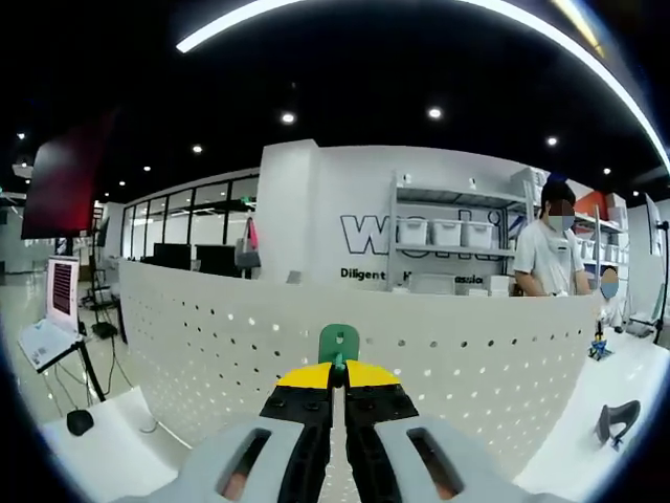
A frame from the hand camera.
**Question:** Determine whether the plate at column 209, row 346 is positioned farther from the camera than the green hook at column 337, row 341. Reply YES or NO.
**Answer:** YES

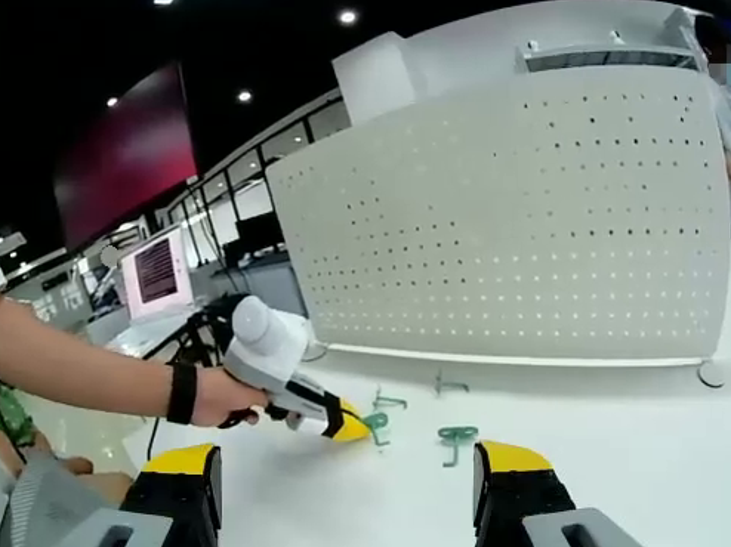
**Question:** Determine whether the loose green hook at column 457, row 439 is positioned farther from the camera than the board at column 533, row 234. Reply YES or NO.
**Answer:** NO

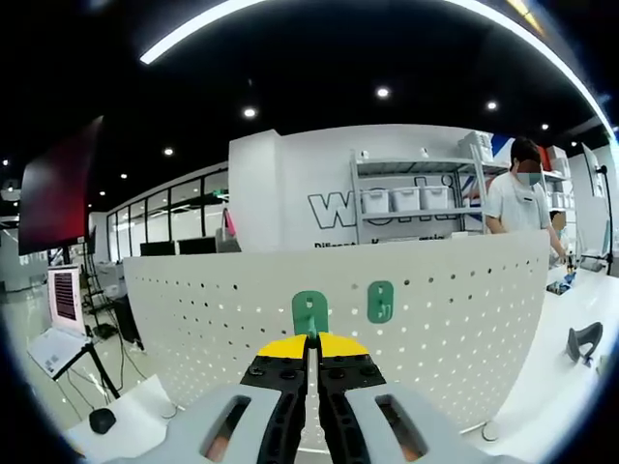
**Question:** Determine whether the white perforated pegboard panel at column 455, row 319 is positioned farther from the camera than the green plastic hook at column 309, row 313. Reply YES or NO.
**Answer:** YES

